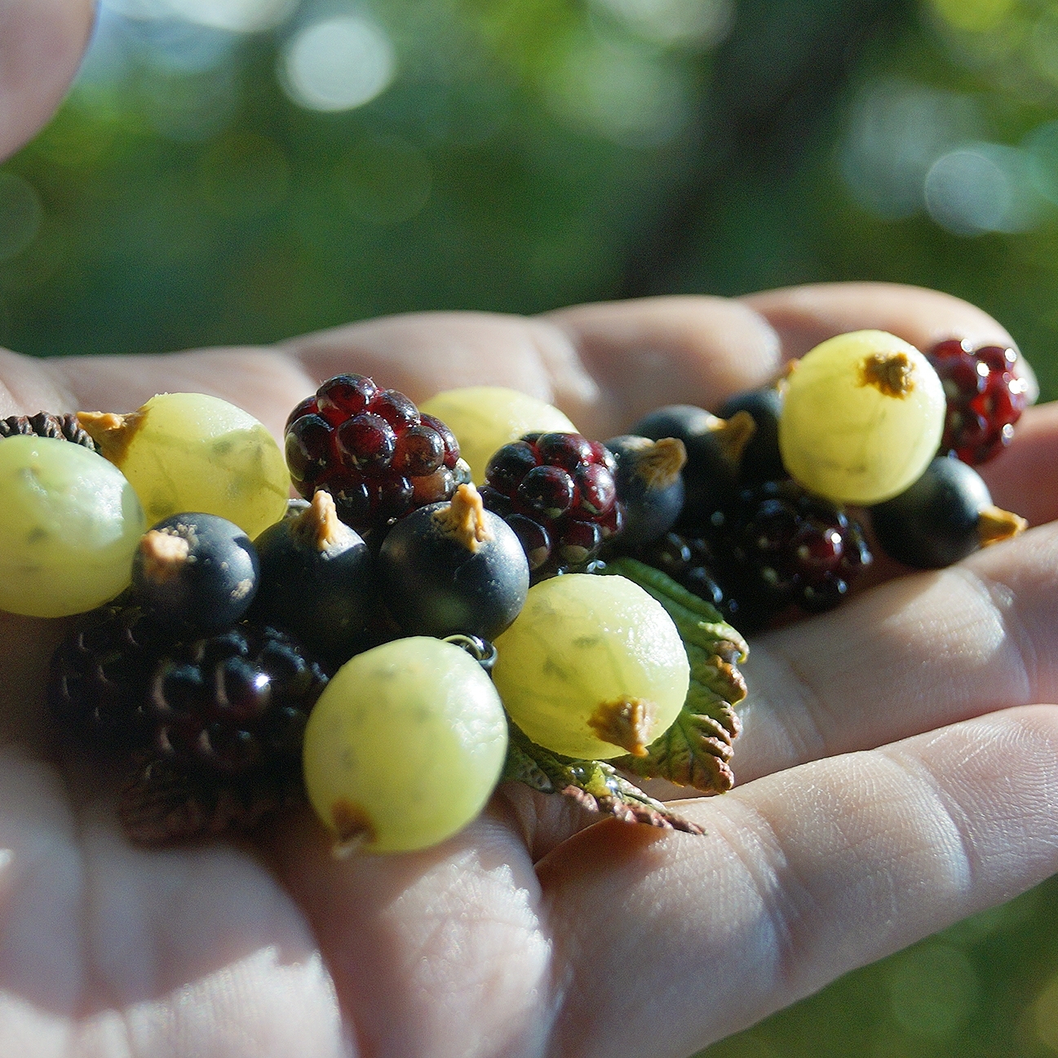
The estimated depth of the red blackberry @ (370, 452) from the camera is 13.7 cm.
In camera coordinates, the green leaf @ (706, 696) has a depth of 14.4 cm.
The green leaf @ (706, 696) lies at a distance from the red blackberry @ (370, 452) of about 4.1 cm.
